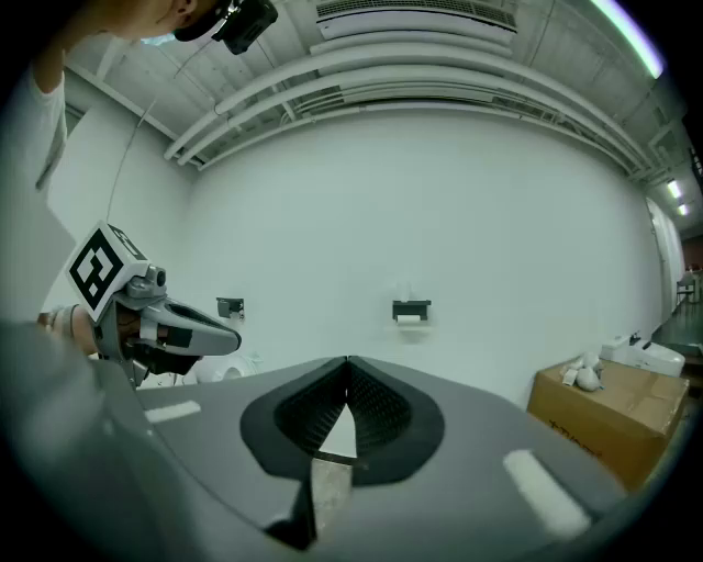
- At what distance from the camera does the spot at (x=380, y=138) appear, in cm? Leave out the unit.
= 94
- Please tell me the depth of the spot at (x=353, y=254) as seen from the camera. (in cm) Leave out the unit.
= 87
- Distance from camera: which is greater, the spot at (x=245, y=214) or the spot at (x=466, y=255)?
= spot at (x=245, y=214)
